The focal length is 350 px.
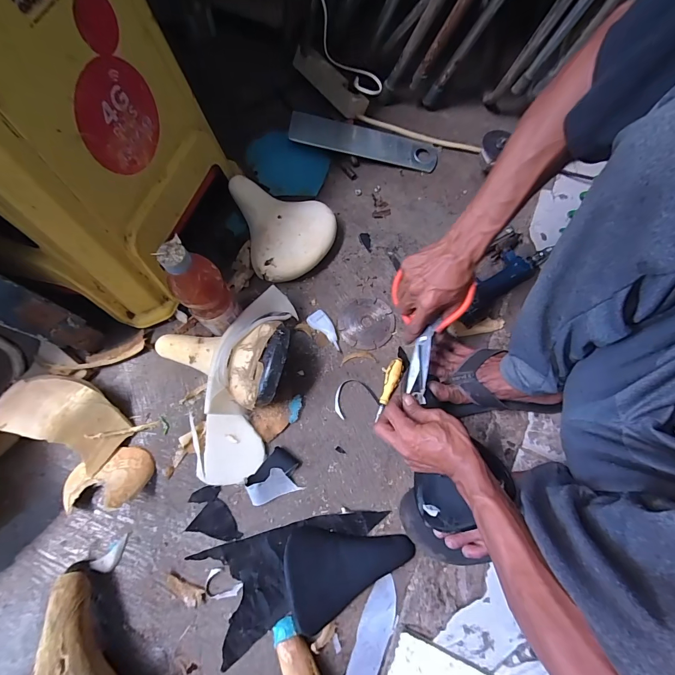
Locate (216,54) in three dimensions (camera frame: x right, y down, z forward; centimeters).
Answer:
(-26.2, -61.2, 75.6)

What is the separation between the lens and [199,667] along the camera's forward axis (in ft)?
1.528

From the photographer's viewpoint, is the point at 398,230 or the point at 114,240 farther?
the point at 398,230

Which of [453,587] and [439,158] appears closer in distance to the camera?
[453,587]

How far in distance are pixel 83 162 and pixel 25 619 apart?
59.7 centimetres

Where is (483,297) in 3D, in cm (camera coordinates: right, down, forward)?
(26.7, -7.2, 63.9)

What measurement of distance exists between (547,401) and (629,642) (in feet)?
1.357

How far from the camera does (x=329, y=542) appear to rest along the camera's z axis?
1.678ft

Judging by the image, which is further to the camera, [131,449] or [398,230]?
[398,230]

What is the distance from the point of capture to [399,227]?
2.280 ft

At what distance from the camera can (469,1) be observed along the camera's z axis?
60.1 centimetres

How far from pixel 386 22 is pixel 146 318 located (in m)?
0.727

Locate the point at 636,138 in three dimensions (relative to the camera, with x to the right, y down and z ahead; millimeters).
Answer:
(195, -130, 228)

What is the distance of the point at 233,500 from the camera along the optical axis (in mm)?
531

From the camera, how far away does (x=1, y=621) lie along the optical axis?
47.0 centimetres

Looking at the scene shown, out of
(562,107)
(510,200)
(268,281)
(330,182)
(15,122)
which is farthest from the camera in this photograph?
(330,182)

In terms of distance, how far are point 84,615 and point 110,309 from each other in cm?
41.4

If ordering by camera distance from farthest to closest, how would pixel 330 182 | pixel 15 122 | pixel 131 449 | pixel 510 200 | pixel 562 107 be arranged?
pixel 330 182 → pixel 131 449 → pixel 510 200 → pixel 562 107 → pixel 15 122

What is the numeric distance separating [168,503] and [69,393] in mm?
215

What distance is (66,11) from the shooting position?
0.327 meters

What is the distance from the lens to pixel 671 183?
0.210 m

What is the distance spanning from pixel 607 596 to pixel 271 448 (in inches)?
17.03

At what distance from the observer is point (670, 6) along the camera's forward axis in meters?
0.275
